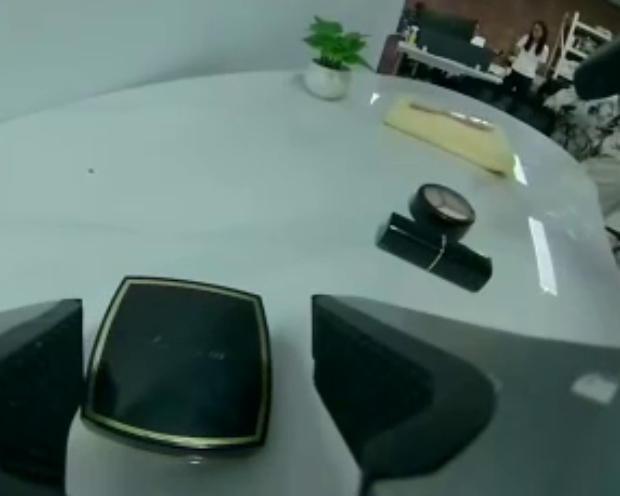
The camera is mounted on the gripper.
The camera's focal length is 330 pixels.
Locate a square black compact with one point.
(176, 358)
